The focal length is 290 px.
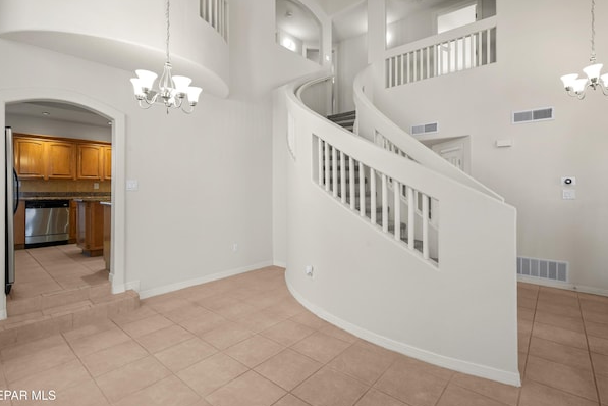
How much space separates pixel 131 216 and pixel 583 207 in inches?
223

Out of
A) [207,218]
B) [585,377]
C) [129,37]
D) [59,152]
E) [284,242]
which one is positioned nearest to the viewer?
[585,377]

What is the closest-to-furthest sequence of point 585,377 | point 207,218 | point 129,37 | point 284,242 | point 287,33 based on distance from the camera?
point 585,377
point 129,37
point 207,218
point 284,242
point 287,33

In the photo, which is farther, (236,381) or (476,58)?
(476,58)

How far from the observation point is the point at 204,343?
260 centimetres

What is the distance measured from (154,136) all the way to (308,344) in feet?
10.0

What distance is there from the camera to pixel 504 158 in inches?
162

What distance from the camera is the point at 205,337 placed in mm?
2703

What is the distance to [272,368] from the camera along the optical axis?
2199 mm

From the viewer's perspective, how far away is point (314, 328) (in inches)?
110

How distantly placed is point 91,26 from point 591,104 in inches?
220

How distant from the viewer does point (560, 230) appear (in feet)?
12.5

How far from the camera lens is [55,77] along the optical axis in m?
3.00

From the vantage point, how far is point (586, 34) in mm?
3588

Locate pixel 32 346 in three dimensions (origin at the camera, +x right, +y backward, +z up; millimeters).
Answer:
(-2367, -2615, -1245)

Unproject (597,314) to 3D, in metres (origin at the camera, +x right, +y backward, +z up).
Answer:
(3.10, -3.02, -1.18)

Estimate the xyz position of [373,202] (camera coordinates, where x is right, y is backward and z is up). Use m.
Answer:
(0.61, -2.54, 0.01)

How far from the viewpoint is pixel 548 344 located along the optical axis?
2.47m

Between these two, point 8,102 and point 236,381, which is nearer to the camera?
point 236,381

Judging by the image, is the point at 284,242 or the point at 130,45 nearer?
the point at 130,45

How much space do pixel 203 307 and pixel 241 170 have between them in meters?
2.16

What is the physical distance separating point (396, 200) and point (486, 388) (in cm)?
139

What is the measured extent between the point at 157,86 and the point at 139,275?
7.83 ft
